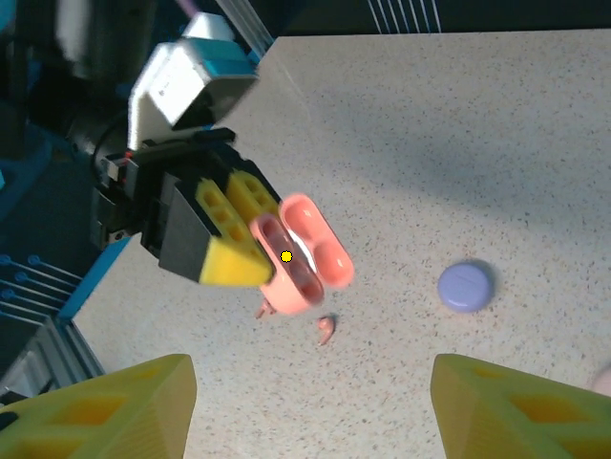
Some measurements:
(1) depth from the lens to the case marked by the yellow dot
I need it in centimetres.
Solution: 21.0
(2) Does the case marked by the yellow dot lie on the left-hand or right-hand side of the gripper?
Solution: left
